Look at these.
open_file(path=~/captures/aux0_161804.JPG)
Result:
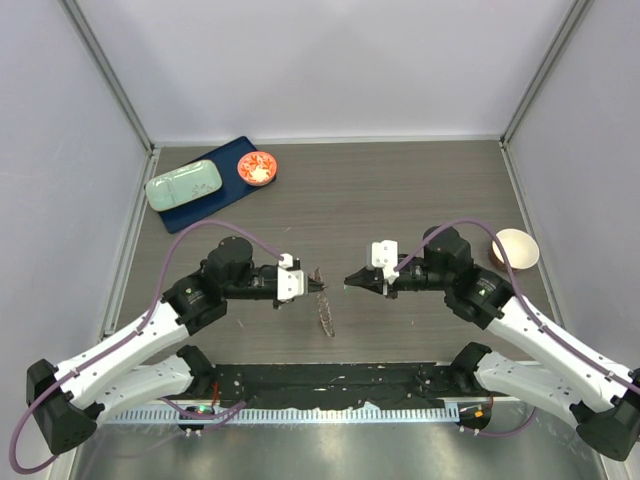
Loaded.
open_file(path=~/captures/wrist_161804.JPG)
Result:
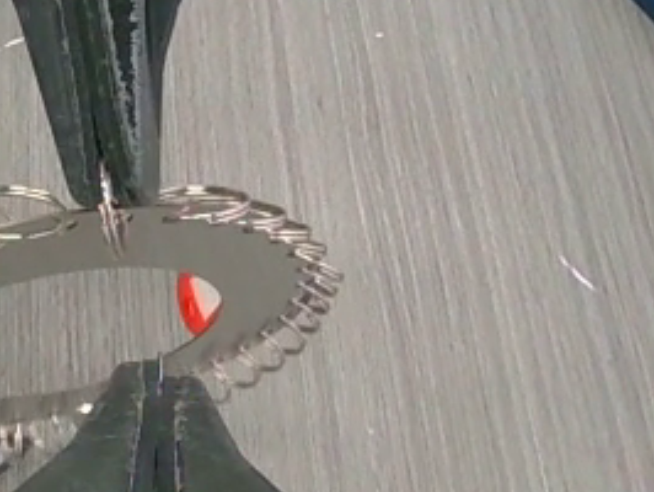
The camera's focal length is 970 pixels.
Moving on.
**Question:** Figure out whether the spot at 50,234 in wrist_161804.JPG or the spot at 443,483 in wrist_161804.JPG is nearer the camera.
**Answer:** the spot at 50,234 in wrist_161804.JPG

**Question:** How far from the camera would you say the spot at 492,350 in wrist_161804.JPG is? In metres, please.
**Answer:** about 0.461m

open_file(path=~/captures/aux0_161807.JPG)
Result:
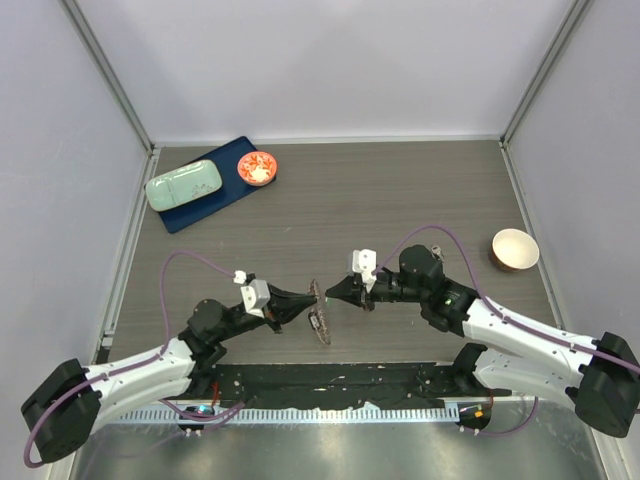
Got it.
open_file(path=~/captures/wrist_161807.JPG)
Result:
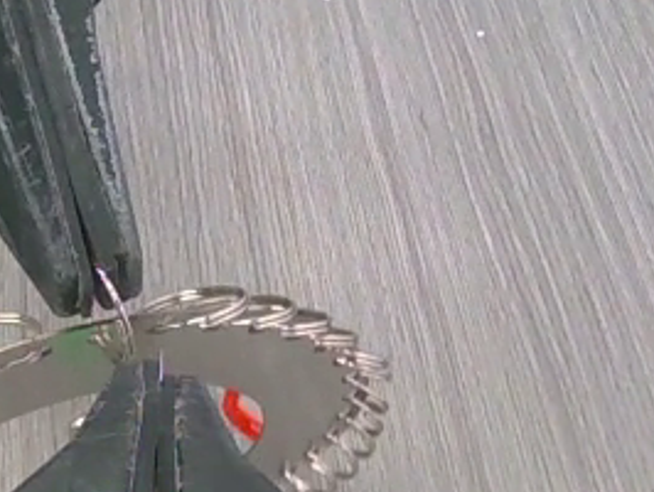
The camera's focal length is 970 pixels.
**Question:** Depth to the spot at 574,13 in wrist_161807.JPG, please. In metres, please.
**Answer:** about 0.481m

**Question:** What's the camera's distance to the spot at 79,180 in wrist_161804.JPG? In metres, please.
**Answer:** about 0.170m

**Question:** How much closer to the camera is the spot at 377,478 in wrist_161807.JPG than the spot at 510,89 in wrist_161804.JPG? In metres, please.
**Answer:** 0.199m

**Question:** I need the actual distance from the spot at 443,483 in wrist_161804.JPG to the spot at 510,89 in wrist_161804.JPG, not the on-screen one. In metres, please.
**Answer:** about 0.224m

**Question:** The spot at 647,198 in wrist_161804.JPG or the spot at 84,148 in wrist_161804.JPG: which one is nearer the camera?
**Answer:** the spot at 84,148 in wrist_161804.JPG

